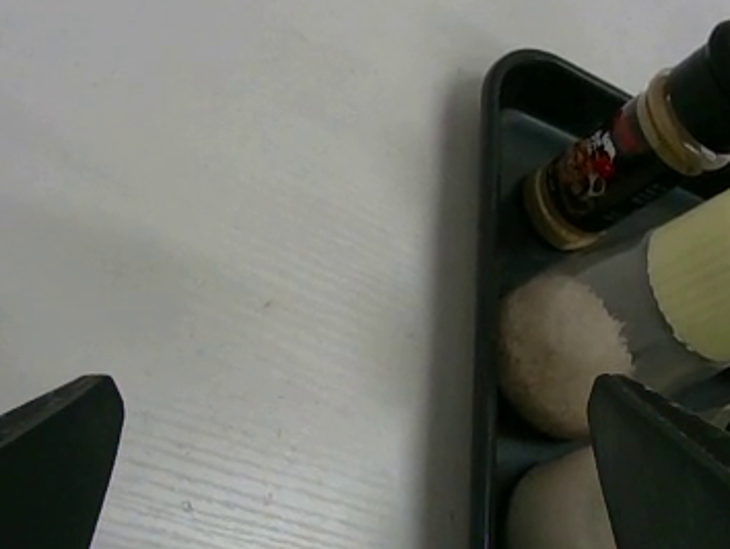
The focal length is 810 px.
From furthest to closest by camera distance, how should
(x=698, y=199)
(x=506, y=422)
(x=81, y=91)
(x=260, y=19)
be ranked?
(x=698, y=199) > (x=260, y=19) > (x=506, y=422) > (x=81, y=91)

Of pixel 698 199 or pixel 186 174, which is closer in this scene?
pixel 186 174

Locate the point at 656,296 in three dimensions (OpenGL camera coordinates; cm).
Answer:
(8.6, -0.6, -23.4)

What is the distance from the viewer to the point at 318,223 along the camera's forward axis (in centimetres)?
28.2

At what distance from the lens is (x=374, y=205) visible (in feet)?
0.977

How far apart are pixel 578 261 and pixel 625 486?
16.7 centimetres

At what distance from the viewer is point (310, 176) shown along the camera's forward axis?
0.288 m

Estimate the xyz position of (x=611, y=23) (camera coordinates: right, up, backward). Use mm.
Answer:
(131, 133, -429)

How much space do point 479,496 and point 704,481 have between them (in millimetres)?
160

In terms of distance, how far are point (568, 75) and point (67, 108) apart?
0.683 feet

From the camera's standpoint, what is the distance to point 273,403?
0.809ft

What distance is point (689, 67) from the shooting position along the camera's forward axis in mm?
270

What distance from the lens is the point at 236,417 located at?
239mm

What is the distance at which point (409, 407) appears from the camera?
27.0 cm

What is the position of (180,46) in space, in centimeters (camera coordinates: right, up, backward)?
(-6.4, 7.9, -28.3)

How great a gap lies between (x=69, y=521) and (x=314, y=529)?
11.8 cm

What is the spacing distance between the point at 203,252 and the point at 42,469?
14.0cm

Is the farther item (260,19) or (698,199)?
(698,199)

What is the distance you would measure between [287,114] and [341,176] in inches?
1.16

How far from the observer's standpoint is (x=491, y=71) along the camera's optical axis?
0.326m

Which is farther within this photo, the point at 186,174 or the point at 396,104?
the point at 396,104

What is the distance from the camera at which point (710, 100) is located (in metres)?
0.263

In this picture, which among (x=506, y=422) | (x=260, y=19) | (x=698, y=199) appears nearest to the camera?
(x=506, y=422)
